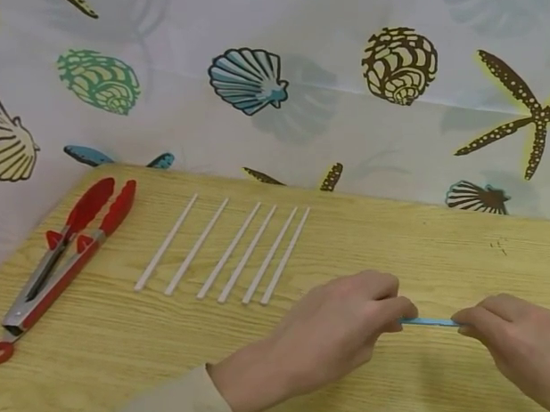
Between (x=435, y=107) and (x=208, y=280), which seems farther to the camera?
(x=208, y=280)

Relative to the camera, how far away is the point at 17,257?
64.9 centimetres

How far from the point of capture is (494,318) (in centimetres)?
34.9

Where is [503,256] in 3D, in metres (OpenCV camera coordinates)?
(0.291, 0.074, 0.566)

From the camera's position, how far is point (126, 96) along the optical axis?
2.147ft

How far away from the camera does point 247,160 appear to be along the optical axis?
0.69 meters

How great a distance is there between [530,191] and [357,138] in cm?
24.9

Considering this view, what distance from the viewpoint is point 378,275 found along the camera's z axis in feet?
1.27

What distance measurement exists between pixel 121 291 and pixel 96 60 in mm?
289

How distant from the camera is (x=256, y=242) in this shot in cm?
62.9

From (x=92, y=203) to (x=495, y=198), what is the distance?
1.700ft

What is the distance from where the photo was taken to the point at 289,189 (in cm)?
69.4

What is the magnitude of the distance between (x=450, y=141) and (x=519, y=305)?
27.4cm

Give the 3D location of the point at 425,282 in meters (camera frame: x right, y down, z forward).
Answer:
(0.179, 0.104, 0.554)

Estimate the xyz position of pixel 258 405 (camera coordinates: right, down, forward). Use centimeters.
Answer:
(-0.9, 15.0, 34.0)

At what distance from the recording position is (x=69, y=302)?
0.60 metres

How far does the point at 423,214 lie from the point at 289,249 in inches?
7.44

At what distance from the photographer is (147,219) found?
69.0 centimetres

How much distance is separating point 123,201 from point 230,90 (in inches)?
8.28
